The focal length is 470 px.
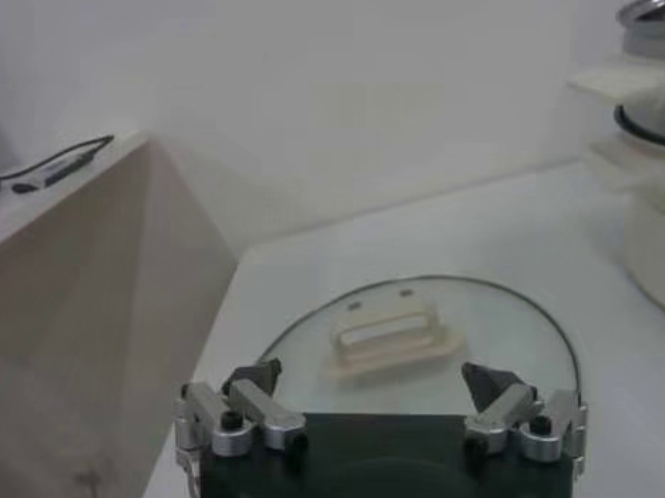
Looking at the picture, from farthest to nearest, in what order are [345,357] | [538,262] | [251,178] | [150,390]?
[150,390] > [251,178] > [538,262] > [345,357]

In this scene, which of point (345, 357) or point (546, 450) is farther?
point (345, 357)

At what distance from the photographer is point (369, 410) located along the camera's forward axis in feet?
1.195

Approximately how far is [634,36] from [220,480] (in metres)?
0.350

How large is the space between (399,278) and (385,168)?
0.662 ft

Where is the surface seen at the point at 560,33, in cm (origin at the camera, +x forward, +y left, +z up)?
(56.4, -28.1, 26.6)

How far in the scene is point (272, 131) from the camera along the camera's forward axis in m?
0.635

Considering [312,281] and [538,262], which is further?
[312,281]

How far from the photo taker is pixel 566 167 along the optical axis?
0.615m

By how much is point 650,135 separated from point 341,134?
394mm

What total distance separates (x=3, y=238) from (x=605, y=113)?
0.691 meters

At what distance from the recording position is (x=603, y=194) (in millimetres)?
536

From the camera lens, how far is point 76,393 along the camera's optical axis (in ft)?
2.810

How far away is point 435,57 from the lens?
1.914 feet

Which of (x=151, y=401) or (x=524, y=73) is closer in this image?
(x=524, y=73)

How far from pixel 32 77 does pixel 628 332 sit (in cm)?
72.5

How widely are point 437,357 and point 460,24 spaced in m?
0.410

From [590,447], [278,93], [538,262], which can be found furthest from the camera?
[278,93]

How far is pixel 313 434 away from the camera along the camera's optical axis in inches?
6.11

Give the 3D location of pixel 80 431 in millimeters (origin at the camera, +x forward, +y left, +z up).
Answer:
(902, 478, -347)

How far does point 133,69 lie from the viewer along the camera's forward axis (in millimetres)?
604

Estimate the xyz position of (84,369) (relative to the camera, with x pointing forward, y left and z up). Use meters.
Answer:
(0.831, 0.431, -0.210)

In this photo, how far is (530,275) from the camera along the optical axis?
0.451 meters
